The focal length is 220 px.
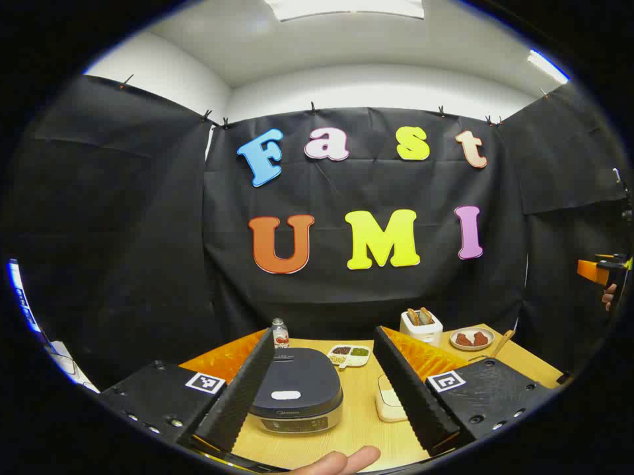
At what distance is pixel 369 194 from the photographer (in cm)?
95.1

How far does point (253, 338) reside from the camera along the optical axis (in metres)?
0.126

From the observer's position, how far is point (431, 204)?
0.910 m

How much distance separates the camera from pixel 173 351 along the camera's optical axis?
0.672 m

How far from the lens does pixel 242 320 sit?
3.228 ft

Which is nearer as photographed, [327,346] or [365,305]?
[327,346]

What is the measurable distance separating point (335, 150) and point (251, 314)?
3.399ft

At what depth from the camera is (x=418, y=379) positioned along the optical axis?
0.068 meters

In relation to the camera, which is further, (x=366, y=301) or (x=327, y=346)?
(x=366, y=301)

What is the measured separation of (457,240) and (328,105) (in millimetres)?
1110

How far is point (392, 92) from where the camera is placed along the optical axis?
102.1 cm

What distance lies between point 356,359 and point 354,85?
216.8cm

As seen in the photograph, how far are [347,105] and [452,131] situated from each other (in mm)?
649

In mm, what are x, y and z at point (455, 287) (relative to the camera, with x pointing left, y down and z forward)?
(-686, 284, 858)

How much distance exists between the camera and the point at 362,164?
962mm

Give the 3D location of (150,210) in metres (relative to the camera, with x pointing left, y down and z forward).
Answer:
(0.737, -0.135, 0.708)
